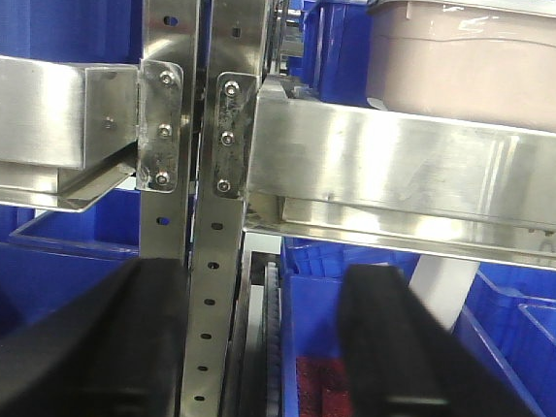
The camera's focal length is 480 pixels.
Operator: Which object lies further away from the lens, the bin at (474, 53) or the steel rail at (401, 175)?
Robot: the bin
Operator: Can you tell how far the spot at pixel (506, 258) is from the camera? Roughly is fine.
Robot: 15 inches
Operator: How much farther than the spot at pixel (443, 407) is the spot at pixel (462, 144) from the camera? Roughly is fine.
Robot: 10 inches
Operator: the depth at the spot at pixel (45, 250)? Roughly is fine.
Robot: 34 inches
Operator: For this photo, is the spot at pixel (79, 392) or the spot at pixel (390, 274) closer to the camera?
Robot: the spot at pixel (79, 392)
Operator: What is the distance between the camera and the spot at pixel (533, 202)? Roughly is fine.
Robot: 14 inches
